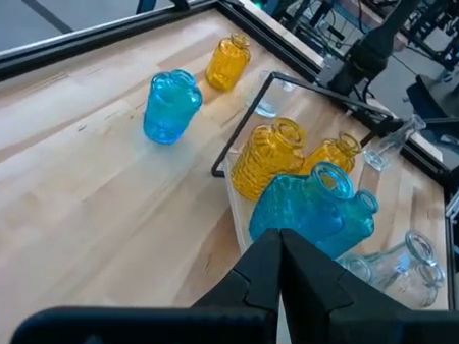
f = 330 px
Measured across, the teal-blue vase located at x=175, y=96 comes to 62 millimetres.
In real life, the teal-blue vase located at x=175, y=96 is about 104 millimetres long.
The amber vase located at x=271, y=157 lies at a distance from the teal-blue vase located at x=175, y=96 of about 150 millimetres.
The distance from the camera to the teal-blue vase located at x=175, y=96 is 418 millimetres.
